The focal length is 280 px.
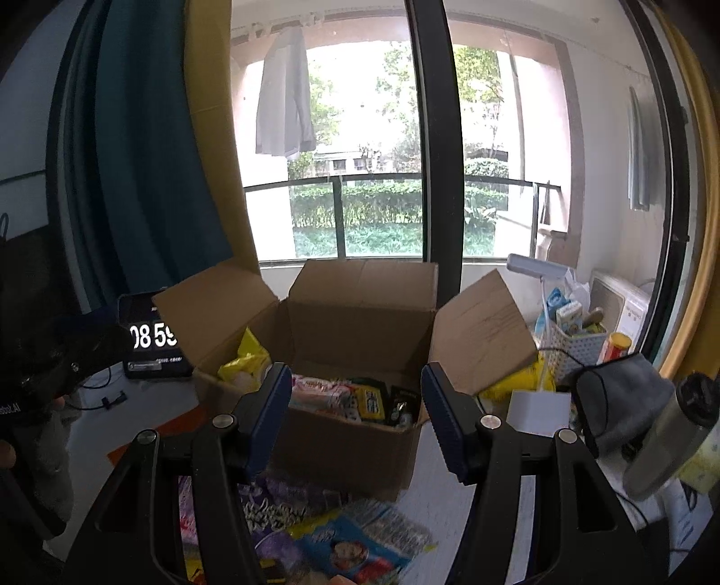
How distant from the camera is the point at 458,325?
0.317 m

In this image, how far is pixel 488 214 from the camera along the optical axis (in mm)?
1856

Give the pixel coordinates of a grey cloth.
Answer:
[621, 405]

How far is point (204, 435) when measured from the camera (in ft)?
0.212

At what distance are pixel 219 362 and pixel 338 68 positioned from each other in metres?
1.932

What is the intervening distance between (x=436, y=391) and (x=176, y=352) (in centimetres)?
52.3

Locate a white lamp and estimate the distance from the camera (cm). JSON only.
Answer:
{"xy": [536, 266], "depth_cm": 45.1}

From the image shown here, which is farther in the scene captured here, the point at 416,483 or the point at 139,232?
the point at 139,232

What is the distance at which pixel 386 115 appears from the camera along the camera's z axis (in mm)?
1619

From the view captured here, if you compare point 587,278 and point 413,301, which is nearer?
point 413,301

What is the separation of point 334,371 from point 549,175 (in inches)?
86.77

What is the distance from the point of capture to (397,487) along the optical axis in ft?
0.752

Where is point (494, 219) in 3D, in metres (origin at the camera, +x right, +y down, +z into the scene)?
(1.045, -0.562, 1.868)

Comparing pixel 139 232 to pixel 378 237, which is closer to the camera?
pixel 139 232

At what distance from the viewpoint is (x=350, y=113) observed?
1.620 m

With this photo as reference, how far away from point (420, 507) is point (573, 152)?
7.391 ft

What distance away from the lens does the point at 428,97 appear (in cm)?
39.9

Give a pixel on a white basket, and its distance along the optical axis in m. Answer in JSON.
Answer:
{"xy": [572, 351], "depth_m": 0.327}

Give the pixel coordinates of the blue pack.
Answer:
(351,549)

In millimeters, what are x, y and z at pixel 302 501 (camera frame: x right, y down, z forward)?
(-58, 220, 228)

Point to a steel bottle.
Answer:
[666,437]

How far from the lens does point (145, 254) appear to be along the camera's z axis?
438 mm
